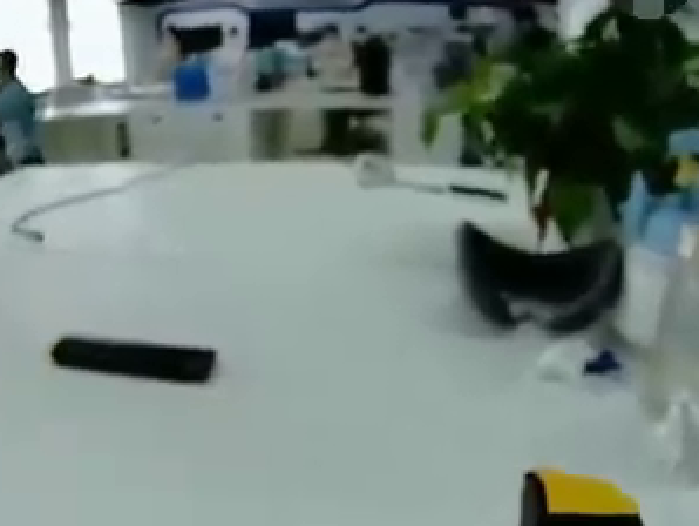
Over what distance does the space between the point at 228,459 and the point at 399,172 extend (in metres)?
0.83

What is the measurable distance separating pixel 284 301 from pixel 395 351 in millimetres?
140

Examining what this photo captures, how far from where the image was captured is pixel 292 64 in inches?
148.90

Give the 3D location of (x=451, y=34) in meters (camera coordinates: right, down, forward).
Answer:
(0.827, -1.649, 3.359)

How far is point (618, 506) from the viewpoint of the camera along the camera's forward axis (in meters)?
0.08

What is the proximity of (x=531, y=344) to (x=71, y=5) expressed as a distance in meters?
5.60

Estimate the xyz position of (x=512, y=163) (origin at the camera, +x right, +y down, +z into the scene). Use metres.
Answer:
(0.184, -0.105, 0.524)

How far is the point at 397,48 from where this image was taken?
3.29m

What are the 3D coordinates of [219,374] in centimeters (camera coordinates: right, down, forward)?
(-10.5, 9.3, 39.2)

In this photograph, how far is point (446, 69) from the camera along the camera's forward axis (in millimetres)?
3242

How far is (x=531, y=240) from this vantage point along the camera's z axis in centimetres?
70.1

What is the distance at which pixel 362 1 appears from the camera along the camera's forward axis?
174.86 inches

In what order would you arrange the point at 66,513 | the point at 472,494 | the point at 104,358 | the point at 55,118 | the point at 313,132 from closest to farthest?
the point at 66,513 < the point at 472,494 < the point at 104,358 < the point at 55,118 < the point at 313,132

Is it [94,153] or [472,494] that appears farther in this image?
[94,153]

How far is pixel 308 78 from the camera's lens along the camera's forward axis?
3.79 meters

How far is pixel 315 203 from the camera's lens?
84.7 centimetres

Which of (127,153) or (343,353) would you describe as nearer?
(343,353)

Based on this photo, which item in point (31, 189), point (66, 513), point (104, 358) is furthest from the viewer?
point (31, 189)

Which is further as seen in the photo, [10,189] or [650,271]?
[10,189]

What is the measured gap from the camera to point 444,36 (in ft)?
10.88

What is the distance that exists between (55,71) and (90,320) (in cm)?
521.2

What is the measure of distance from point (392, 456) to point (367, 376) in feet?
0.31

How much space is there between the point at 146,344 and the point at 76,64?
523.6 centimetres
